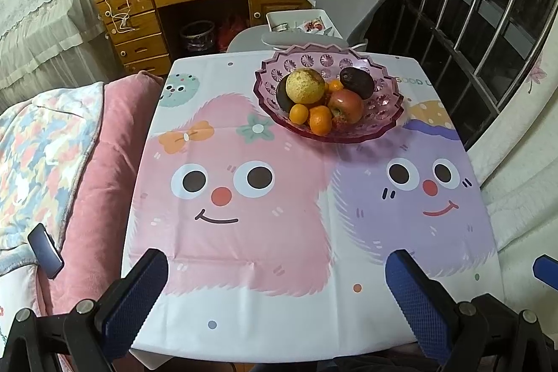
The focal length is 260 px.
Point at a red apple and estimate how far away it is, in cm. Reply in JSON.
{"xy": [346, 105], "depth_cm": 42.7}
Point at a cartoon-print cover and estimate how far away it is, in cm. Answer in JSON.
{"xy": [50, 136], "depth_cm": 65.5}
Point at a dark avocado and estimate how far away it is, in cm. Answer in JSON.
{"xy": [358, 81], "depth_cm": 43.8}
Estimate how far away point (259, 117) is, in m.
0.49
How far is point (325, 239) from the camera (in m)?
0.38
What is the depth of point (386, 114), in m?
0.43
